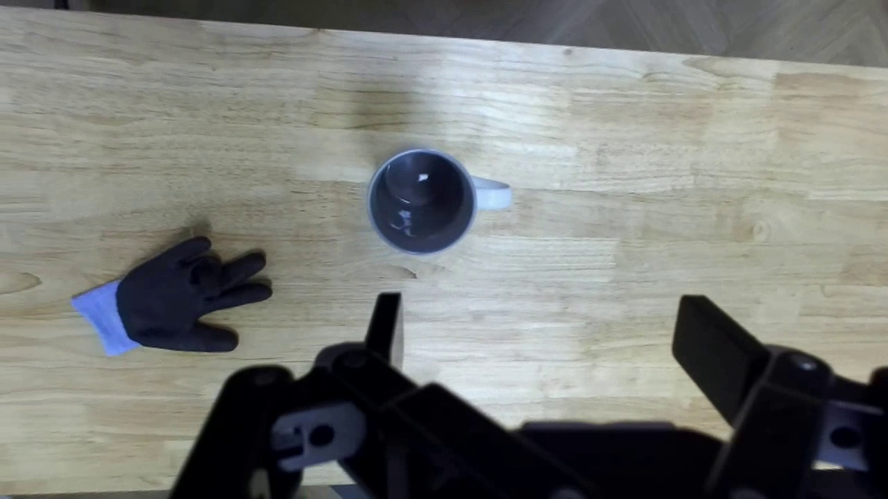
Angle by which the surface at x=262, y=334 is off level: 0°
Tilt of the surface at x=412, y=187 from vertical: 88°
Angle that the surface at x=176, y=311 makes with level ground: 6°
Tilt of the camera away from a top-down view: 20°
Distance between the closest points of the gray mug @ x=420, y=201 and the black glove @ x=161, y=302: 135 mm
